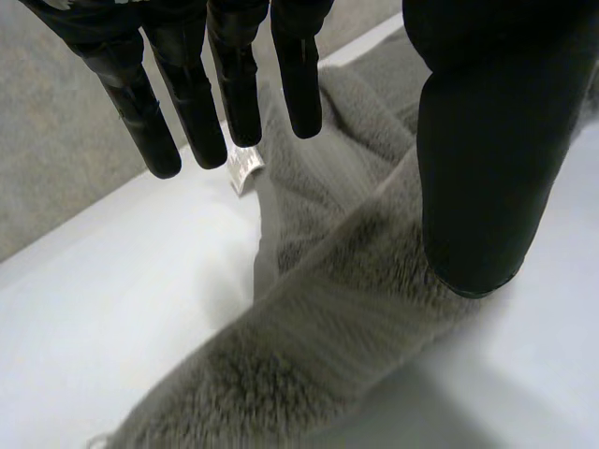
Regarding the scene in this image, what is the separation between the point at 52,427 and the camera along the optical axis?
26.1 centimetres

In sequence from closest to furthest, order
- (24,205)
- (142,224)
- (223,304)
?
1. (223,304)
2. (142,224)
3. (24,205)

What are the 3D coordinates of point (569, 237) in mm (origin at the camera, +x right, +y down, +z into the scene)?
(188, 7, 254)

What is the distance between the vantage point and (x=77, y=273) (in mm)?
414

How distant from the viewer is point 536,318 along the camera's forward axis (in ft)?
0.727

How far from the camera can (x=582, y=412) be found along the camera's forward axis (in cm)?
18.2

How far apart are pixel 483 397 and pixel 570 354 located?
5.5 cm

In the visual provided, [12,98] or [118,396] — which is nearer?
[118,396]

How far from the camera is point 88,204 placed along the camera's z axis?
62.8cm

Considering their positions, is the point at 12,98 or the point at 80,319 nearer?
the point at 80,319

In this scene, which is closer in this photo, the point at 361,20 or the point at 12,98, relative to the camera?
the point at 12,98

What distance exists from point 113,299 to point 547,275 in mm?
354

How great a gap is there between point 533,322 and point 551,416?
55 mm

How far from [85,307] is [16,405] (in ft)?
0.301

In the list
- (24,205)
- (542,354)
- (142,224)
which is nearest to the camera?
(542,354)

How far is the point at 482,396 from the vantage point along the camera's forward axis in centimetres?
19.9

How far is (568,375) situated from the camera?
195 millimetres

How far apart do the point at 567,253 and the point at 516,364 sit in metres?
0.093

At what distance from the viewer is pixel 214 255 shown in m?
0.340

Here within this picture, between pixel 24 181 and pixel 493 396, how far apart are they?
68.5 centimetres

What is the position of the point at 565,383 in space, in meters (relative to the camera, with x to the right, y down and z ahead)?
(0.141, 0.083, 0.193)

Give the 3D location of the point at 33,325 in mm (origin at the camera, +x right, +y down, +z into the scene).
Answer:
(-265, 97, 361)

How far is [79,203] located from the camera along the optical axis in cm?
62.4
